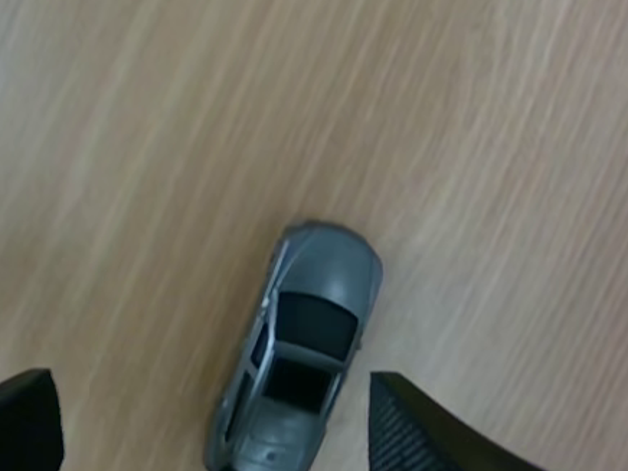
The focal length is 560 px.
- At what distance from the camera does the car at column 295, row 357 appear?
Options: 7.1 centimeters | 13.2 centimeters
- 13.2 centimeters
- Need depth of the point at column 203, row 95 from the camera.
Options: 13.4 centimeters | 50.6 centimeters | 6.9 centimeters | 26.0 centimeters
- 13.4 centimeters
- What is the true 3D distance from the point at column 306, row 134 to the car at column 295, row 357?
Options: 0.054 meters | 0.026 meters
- 0.054 meters
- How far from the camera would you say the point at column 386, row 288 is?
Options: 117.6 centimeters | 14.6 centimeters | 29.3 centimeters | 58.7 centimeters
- 14.6 centimeters
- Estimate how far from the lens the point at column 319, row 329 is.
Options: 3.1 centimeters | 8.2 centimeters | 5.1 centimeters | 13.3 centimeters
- 13.3 centimeters
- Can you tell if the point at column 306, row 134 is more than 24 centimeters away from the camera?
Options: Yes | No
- No
